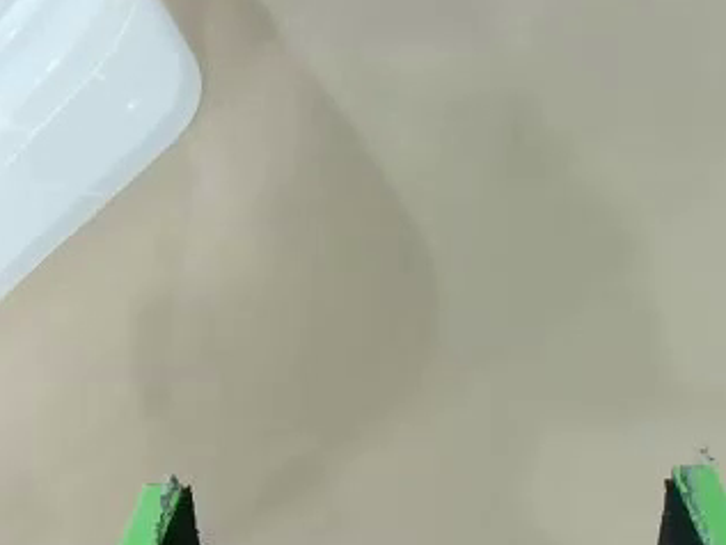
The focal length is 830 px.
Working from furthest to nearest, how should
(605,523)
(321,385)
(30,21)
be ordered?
(321,385)
(605,523)
(30,21)

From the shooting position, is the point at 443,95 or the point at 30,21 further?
the point at 443,95

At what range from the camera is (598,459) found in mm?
232

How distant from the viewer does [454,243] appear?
247mm

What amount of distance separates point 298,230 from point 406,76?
2.31 inches

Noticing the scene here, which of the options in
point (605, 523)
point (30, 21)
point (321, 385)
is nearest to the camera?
point (30, 21)

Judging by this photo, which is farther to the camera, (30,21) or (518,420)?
(518,420)

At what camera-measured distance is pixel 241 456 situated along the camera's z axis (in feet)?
0.828

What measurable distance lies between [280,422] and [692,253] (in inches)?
5.31

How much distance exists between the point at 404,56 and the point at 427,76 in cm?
1.0

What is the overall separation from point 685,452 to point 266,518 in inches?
5.06

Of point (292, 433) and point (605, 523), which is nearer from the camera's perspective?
point (605, 523)

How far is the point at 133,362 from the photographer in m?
0.263

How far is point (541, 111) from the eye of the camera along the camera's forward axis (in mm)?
247

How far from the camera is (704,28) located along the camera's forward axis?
0.787ft

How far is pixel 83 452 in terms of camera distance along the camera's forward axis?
263 mm

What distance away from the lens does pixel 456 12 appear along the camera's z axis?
256mm

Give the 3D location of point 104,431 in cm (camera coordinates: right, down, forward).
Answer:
(-8.6, 5.2, 26.3)

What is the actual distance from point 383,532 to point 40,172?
0.466 feet

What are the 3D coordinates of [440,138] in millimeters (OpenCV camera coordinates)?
(24, -41, 252)

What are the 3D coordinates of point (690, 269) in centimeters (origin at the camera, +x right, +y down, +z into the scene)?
(9.7, -0.1, 23.3)

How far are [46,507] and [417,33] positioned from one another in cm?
20.0

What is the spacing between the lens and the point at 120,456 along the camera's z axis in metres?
0.260
